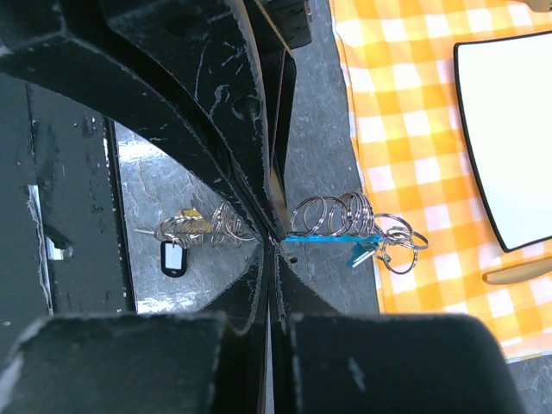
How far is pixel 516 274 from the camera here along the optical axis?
1.143 feet

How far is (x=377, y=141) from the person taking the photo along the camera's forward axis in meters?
0.33

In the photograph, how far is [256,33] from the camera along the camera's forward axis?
9.9 centimetres

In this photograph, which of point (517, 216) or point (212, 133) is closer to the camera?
point (212, 133)

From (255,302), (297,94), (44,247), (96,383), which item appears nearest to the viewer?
(96,383)

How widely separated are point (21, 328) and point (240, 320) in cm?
30.1

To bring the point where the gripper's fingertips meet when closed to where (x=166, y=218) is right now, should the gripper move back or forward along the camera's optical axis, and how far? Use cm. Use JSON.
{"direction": "forward", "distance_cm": 15.9}

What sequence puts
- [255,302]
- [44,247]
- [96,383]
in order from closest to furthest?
[96,383] < [255,302] < [44,247]

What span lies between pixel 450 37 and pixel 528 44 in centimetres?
8.0

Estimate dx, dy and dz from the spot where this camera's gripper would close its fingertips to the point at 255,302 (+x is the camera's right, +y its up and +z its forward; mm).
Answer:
(-3, -4, -61)

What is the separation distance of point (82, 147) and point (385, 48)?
309 millimetres

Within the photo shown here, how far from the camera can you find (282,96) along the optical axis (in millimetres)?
145

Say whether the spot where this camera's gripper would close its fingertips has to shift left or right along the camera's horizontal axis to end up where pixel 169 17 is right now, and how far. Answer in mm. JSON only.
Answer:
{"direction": "left", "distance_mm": 16}

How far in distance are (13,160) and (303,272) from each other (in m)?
0.28

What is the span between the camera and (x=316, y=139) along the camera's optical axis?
13.09 inches

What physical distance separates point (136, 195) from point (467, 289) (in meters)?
0.34

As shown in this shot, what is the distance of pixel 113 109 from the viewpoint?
85mm

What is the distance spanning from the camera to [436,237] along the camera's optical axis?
1.111ft

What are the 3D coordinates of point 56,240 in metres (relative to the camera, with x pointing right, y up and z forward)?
(-0.190, -0.028, 0.290)

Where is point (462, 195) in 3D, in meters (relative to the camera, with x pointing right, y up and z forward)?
(0.194, 0.013, 0.345)

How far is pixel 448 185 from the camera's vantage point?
0.34m

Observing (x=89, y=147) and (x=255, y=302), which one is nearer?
(x=255, y=302)

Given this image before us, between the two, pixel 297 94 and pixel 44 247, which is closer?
pixel 44 247

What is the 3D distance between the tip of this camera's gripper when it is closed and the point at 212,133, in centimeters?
6.5

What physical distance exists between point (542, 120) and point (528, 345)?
236mm

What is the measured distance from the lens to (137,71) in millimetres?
73

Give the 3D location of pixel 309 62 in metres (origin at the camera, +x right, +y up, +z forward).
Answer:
(0.035, 0.145, 0.336)
